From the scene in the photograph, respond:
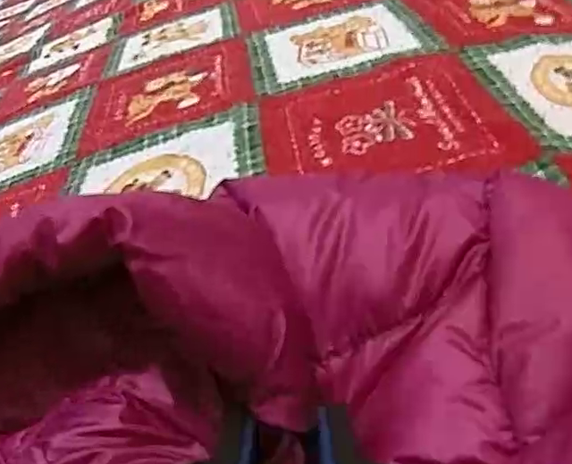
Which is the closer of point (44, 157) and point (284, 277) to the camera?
point (284, 277)

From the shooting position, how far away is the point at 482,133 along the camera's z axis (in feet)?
0.619

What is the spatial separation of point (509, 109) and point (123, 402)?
0.559 feet

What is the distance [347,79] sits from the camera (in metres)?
0.243

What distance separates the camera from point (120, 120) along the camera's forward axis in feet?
0.885

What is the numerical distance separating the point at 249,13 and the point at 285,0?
27 mm

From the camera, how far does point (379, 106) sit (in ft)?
0.715

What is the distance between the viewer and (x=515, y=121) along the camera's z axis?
0.624 ft

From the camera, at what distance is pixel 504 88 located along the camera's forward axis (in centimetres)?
21.0

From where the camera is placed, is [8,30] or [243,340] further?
[8,30]

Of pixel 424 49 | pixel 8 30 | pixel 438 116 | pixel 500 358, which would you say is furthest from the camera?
pixel 8 30

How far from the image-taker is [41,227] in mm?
117

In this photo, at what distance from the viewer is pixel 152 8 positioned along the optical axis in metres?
0.436

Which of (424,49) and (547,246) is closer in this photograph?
(547,246)

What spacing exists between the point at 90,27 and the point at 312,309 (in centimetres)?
42.3

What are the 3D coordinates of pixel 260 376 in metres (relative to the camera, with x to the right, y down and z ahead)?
(-0.005, 0.029, 0.108)

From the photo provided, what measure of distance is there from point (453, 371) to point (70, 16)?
55.8 centimetres

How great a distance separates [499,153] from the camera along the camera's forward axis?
17.8cm

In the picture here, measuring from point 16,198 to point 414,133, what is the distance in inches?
7.05

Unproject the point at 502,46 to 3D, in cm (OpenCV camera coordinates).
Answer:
(10.3, -9.1, 24.0)

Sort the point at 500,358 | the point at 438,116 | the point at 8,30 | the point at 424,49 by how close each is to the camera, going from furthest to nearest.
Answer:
the point at 8,30 > the point at 424,49 > the point at 438,116 > the point at 500,358

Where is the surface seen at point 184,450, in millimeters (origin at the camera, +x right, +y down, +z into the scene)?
(-22, 46, 110)

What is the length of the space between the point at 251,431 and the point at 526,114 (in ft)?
0.518
